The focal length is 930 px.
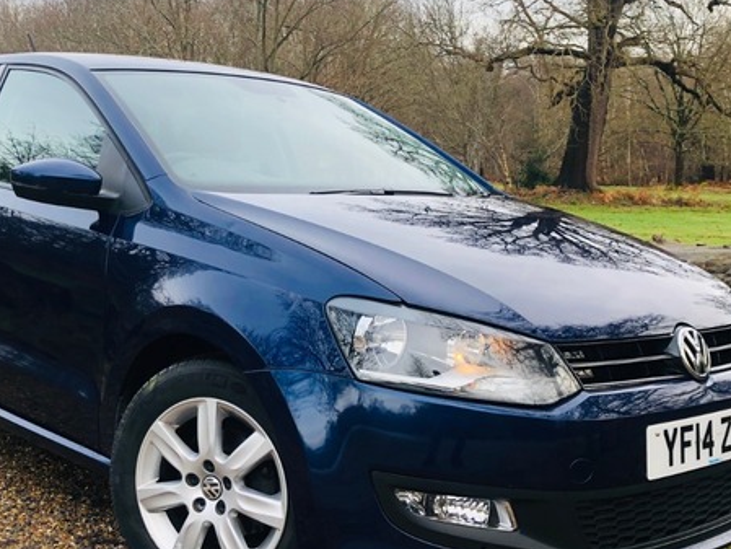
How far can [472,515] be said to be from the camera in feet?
7.47

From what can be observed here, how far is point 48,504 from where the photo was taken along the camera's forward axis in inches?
133

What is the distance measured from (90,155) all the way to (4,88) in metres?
0.86

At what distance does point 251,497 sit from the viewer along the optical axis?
8.14ft

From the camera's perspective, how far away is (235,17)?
26.6 metres

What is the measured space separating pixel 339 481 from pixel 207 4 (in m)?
26.5

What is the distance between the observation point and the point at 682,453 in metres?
2.44

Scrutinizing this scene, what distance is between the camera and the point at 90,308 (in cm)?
287

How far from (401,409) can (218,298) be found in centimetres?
62

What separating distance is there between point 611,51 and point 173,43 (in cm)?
1212

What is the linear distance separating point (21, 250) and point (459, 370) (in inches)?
66.7

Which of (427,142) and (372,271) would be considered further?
(427,142)

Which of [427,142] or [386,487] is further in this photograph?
[427,142]

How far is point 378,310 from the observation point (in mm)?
2303

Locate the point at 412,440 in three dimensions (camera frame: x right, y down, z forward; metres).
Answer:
(0.11, 0.39, 2.21)

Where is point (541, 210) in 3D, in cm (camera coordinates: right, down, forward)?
(65, -24, 357)

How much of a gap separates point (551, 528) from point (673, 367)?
55cm

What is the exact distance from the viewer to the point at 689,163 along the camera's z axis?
1901 inches

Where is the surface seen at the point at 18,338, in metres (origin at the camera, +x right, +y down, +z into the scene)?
(-1.21, 0.22, 3.15)

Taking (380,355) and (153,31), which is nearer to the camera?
(380,355)

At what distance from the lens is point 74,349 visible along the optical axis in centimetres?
294

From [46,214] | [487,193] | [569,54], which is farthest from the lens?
[569,54]

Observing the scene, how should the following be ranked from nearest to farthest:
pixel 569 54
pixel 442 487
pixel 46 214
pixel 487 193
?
1. pixel 442 487
2. pixel 46 214
3. pixel 487 193
4. pixel 569 54
